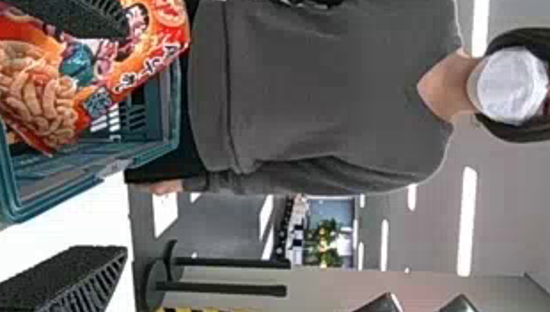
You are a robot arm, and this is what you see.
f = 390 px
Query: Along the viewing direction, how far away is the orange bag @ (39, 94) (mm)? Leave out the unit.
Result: 320
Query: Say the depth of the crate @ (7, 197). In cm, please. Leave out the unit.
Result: 22.6
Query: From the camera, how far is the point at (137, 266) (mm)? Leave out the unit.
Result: 2352
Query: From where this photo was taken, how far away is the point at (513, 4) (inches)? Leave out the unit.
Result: 125.1
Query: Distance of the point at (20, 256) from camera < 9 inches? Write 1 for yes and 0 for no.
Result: 0
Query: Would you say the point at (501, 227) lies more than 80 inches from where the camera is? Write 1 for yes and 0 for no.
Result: 1
